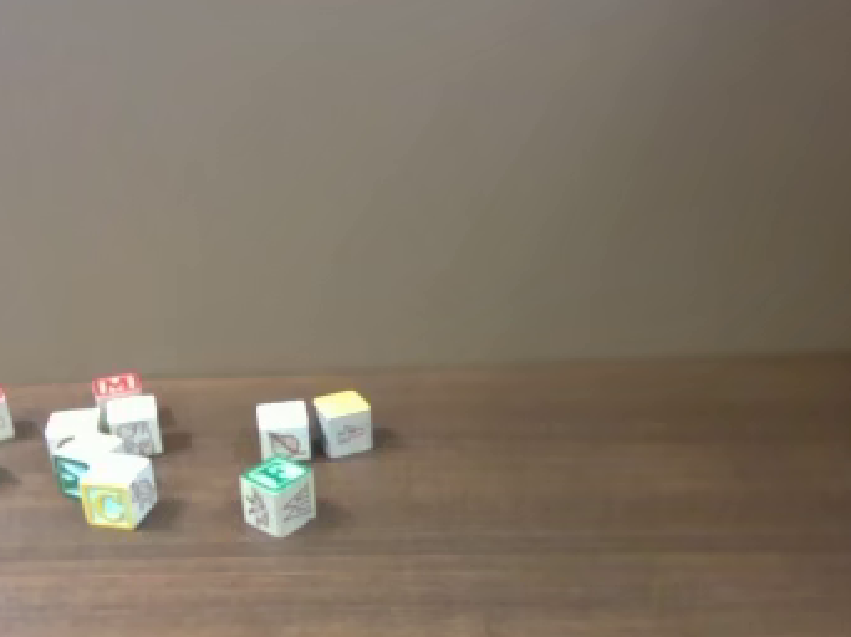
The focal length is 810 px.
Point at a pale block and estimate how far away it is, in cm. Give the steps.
Position in the image: (277, 483)
Edges: (273, 458), (282, 535)
Span in pixels = √((282 − 273)² + (535 − 458)²) = 78 px
Actual span ≈ 4.2 cm
Depth = focal length × actual span ÷ span in pixels = 810 × 4.2 ÷ 78 = 43.6 cm
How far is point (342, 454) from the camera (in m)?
0.52
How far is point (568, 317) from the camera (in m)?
0.63
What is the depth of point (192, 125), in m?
0.56
